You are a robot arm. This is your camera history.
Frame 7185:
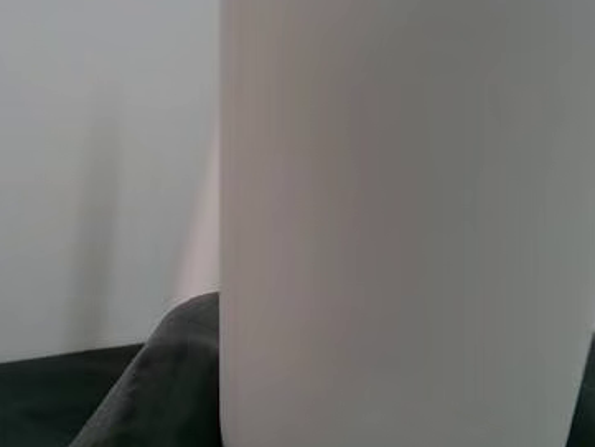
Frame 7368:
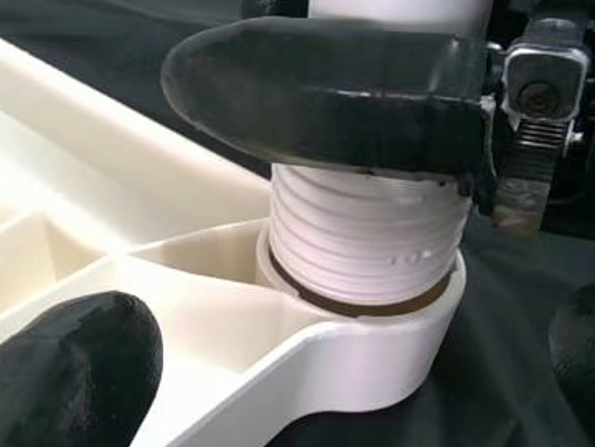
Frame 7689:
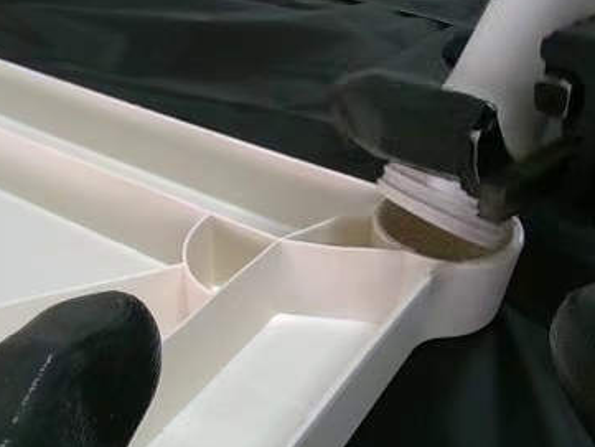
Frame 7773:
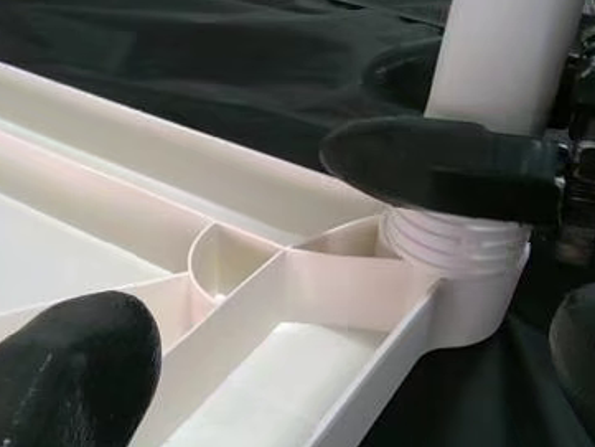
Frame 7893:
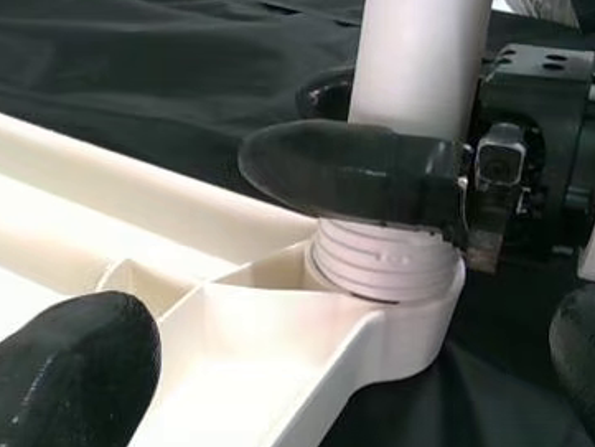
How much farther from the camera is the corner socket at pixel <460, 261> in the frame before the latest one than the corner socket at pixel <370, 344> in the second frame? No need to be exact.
4 cm
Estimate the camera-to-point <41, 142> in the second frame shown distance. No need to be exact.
28 cm
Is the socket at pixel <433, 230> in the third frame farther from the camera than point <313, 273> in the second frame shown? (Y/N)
Y
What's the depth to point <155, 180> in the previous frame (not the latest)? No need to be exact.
31 cm
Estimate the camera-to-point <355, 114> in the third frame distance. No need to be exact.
23 cm
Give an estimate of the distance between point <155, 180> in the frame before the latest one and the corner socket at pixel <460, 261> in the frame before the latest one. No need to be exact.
15 cm
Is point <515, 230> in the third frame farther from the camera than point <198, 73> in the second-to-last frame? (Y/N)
N
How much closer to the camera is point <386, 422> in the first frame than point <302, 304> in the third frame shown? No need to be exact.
18 cm
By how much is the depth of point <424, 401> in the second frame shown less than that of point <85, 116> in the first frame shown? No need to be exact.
35 cm
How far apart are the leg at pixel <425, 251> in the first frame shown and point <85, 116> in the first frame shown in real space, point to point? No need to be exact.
53 cm
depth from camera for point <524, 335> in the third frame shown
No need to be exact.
23 cm
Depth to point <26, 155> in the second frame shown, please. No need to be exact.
27 cm
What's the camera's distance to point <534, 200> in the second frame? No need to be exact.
12 cm
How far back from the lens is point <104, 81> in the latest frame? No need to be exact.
44 cm
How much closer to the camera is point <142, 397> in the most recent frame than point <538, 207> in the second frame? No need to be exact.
3 cm
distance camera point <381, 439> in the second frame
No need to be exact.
19 cm
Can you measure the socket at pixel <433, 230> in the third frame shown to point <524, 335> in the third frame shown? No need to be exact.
5 cm
